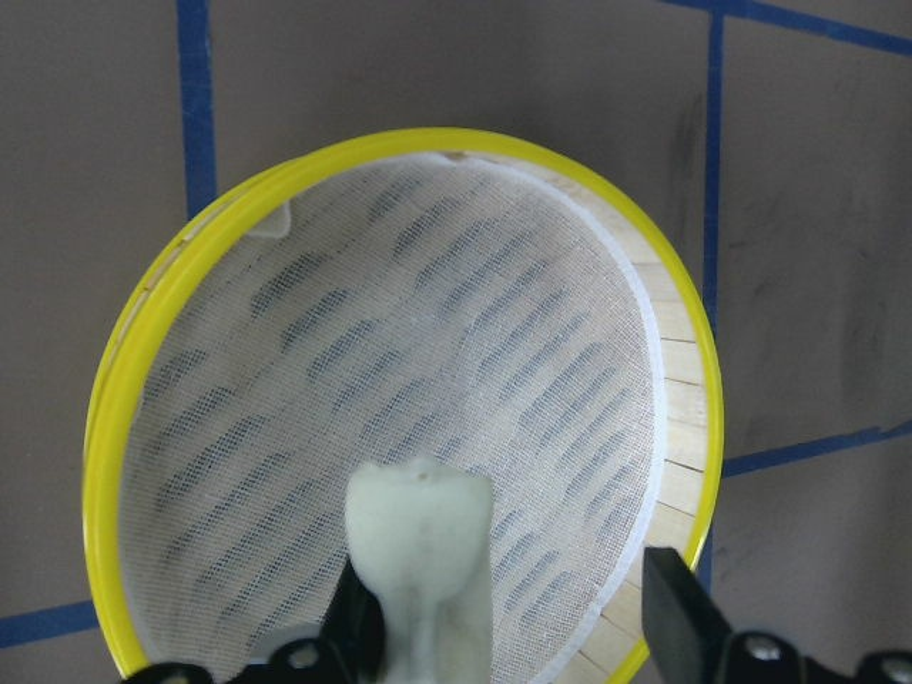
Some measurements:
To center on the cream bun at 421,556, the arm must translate left.
